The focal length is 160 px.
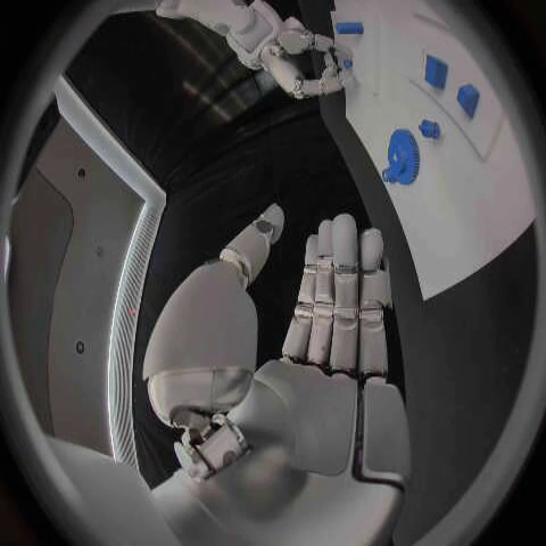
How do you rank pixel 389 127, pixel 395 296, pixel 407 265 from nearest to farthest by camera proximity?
pixel 389 127, pixel 407 265, pixel 395 296

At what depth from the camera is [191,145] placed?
3.717ft

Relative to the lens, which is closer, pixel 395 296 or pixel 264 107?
pixel 395 296

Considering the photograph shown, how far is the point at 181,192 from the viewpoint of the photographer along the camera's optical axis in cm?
134.9

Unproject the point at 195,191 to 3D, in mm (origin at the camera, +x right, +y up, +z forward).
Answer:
(-730, 595, 1249)

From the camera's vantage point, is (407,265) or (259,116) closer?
(407,265)

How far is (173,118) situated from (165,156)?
356 mm

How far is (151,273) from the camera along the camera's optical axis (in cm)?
112.0

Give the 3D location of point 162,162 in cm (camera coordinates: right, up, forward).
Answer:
(-111.7, 87.8, 115.4)

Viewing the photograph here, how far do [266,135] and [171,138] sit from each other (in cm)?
86.4

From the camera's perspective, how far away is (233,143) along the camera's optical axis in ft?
4.08

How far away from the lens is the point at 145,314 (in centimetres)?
100.1

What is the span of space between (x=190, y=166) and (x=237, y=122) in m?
0.61

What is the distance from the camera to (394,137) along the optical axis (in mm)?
129

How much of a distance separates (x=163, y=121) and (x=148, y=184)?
1.919 ft

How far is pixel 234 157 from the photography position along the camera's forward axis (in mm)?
1184

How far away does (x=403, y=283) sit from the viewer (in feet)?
0.73

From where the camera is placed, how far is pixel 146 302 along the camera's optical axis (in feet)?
3.40

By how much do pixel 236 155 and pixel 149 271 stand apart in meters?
1.14

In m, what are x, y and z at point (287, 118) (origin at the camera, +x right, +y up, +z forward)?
(0.105, 1.006, 1.035)

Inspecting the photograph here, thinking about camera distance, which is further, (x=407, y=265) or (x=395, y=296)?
(x=395, y=296)

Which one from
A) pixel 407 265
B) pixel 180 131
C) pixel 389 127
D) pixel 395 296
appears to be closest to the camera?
pixel 389 127

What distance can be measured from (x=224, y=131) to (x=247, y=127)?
204mm
